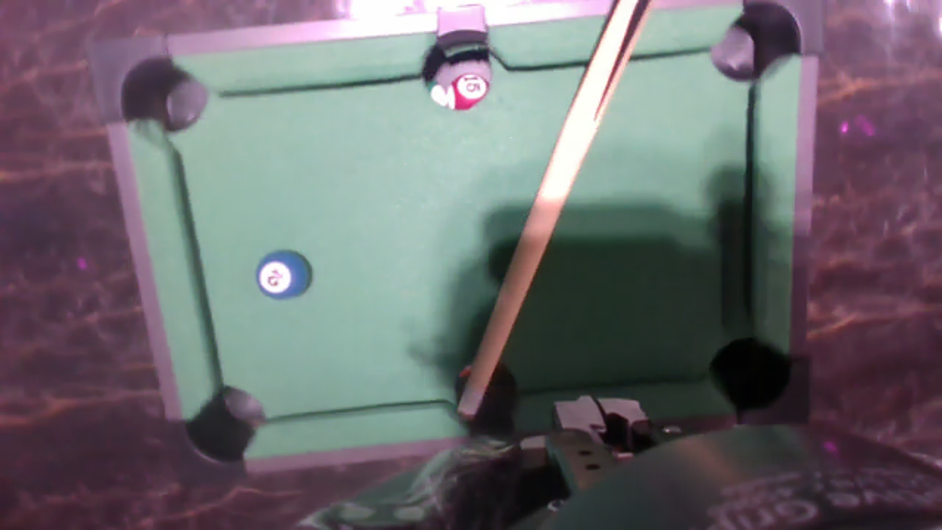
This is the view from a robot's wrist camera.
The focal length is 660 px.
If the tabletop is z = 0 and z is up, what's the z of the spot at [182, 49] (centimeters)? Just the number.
1.6
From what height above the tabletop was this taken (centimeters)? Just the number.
35.1
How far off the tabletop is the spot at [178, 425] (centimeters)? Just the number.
1.8
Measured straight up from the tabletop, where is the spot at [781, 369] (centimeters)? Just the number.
1.7
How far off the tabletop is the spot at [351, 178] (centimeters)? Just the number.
0.0
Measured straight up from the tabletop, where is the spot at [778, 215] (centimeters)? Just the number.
1.6
